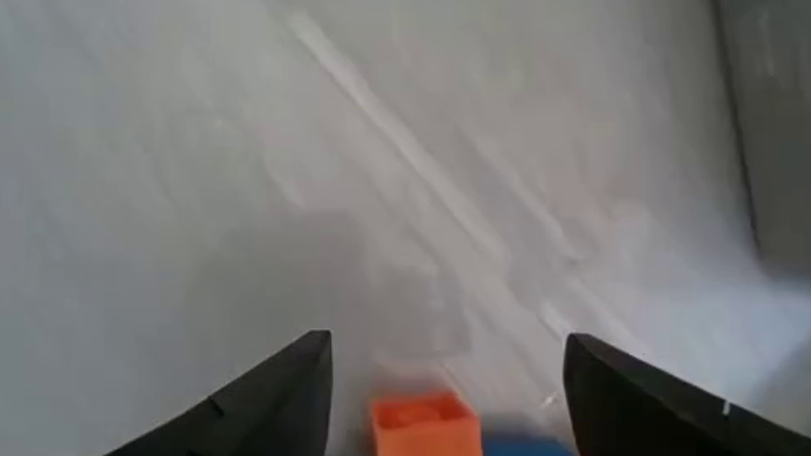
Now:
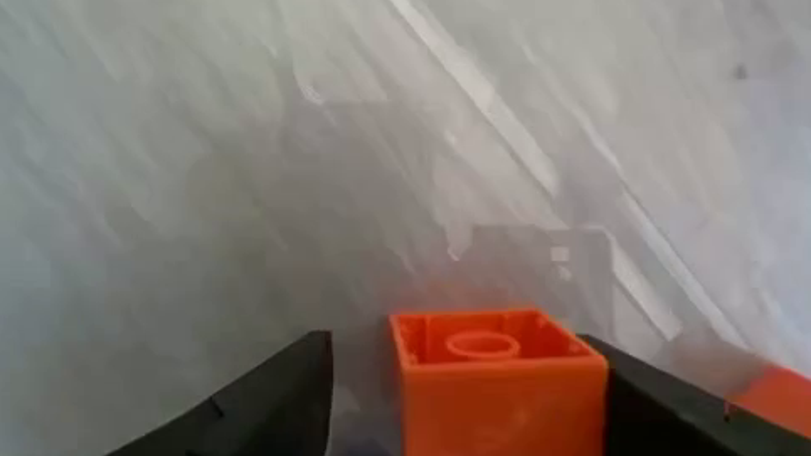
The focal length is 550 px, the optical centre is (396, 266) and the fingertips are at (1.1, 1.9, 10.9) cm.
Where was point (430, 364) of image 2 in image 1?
[391, 428]
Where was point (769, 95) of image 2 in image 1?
[593, 276]
